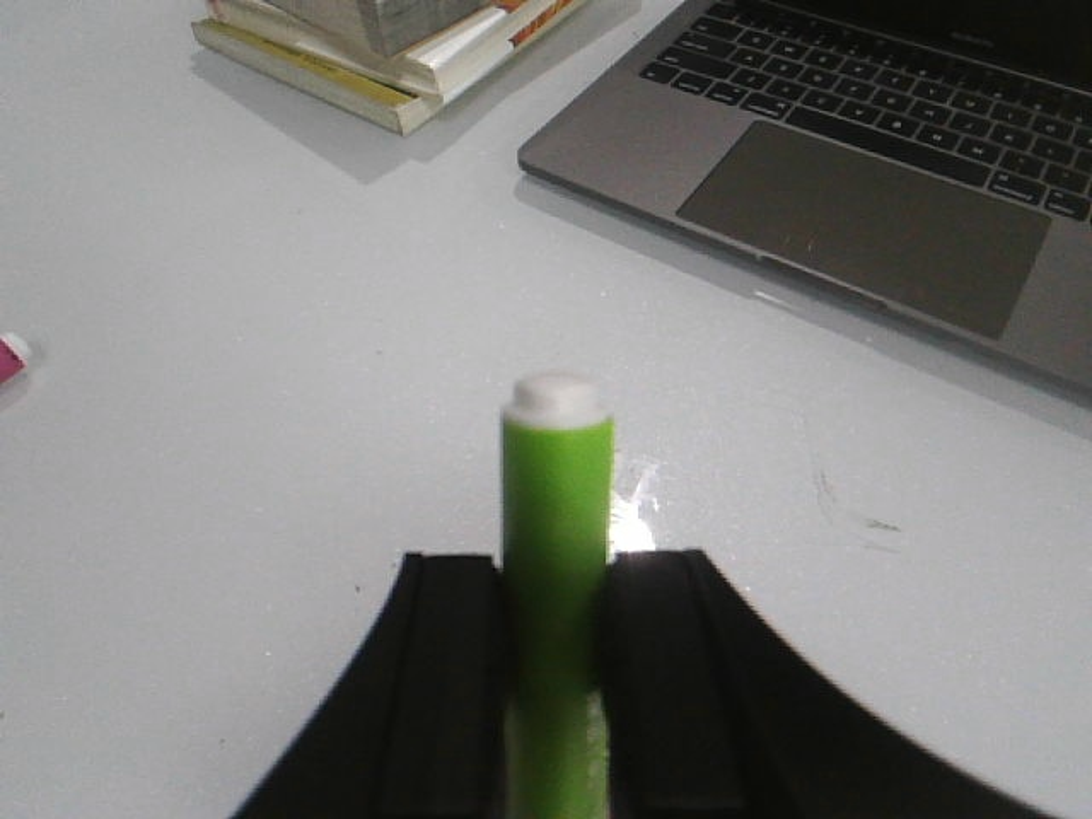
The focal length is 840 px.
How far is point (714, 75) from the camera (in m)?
0.434
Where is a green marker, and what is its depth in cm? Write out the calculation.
Location: (558, 434)
Endpoints: (509, 596), (598, 596)
Apparent size = 598 − 509 = 89 px
Actual size ≈ 1.1 cm
Depth = focal length × actual size / apparent size = 840 × 1.1 / 89 = 10.4 cm
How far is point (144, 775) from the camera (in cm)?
23.2
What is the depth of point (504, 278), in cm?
35.5
